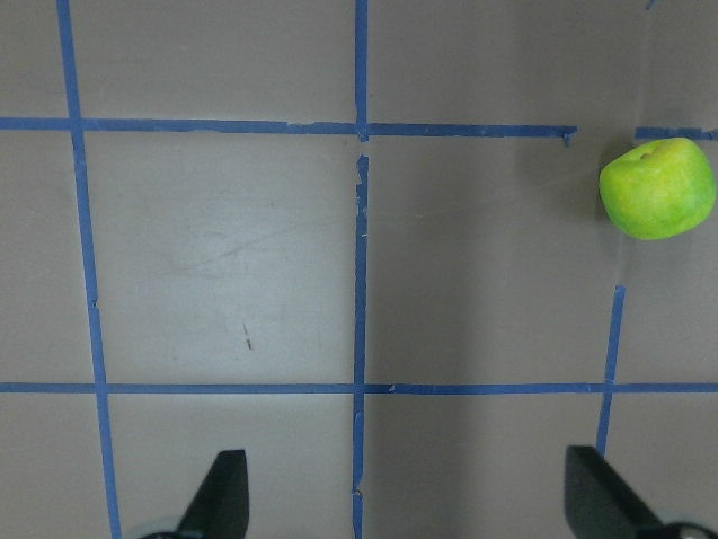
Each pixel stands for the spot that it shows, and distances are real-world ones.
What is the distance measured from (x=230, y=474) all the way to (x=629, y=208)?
1.240 ft

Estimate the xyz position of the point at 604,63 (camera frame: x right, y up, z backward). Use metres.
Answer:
(0.206, 0.172, -0.436)

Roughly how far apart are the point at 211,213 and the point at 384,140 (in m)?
0.163

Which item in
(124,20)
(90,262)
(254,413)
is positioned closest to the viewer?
(124,20)

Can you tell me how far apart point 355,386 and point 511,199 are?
223mm

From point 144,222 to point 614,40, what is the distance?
0.426m

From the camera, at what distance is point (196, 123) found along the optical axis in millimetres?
439

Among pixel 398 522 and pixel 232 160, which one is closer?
pixel 232 160

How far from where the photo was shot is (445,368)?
493mm

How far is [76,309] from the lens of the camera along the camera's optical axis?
472 millimetres

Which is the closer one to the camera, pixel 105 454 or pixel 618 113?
pixel 618 113

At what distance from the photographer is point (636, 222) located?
1.336 feet

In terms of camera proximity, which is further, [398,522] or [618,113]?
[398,522]

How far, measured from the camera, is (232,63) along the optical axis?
42.9cm

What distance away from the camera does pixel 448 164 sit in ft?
1.480

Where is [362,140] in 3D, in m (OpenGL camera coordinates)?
(0.003, 0.110, -0.445)

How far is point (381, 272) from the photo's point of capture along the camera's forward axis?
1.545 ft

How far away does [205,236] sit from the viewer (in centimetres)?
46.0

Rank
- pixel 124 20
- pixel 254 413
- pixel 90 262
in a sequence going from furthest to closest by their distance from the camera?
pixel 254 413 → pixel 90 262 → pixel 124 20

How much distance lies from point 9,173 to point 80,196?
61 millimetres

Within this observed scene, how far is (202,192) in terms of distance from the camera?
0.452m

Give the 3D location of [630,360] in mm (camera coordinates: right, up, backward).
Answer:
(259, -86, -495)

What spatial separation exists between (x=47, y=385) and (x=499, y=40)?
1.657ft
